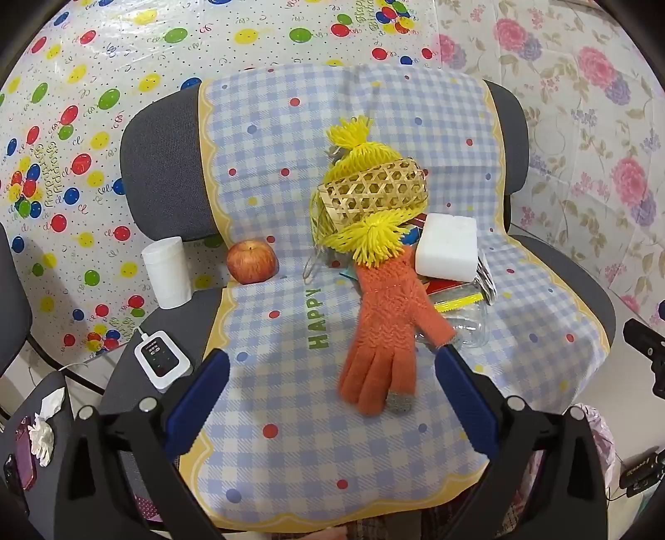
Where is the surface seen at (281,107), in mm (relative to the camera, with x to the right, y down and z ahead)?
(-76, -264, 321)

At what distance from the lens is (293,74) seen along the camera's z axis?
11.97 inches

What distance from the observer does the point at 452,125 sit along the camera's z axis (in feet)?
1.25

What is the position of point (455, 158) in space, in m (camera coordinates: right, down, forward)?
(0.235, -0.231, 0.405)

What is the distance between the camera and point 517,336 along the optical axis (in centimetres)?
25.6

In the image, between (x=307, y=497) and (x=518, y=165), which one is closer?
(x=307, y=497)

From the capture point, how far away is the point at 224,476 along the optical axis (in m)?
0.17

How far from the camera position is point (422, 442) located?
182 millimetres

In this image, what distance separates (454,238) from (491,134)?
338 mm

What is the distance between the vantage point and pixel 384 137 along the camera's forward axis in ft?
1.22

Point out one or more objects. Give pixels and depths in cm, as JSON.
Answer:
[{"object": "woven bamboo basket", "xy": [374, 193], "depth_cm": 30.1}, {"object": "white cup", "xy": [166, 272], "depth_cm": 34.6}, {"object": "white charger", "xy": [162, 359], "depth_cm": 26.3}, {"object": "white foam block", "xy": [447, 251], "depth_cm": 25.3}, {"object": "red apple", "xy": [252, 261], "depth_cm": 38.5}, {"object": "orange glove", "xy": [385, 332], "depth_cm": 25.5}]

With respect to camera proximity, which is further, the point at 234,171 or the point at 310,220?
the point at 310,220

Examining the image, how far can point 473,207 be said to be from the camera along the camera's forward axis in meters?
0.46

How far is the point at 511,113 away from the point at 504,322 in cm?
46.9

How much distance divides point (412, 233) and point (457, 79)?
1.271 ft

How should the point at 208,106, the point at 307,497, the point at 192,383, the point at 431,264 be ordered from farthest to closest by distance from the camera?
1. the point at 208,106
2. the point at 431,264
3. the point at 307,497
4. the point at 192,383

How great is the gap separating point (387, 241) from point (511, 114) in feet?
1.58

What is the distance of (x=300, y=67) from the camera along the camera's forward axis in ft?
0.99
